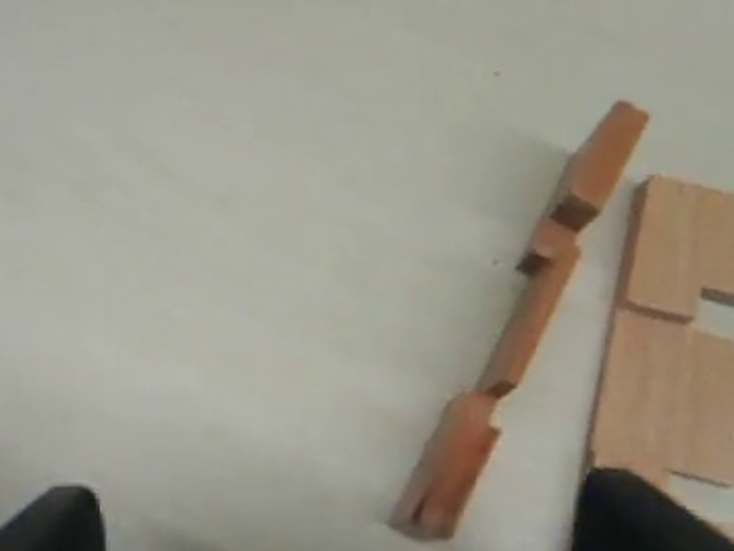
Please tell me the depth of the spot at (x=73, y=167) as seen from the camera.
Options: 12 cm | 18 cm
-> 18 cm
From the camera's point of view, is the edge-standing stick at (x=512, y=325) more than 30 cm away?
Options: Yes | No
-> No
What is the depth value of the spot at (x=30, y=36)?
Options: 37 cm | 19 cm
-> 19 cm
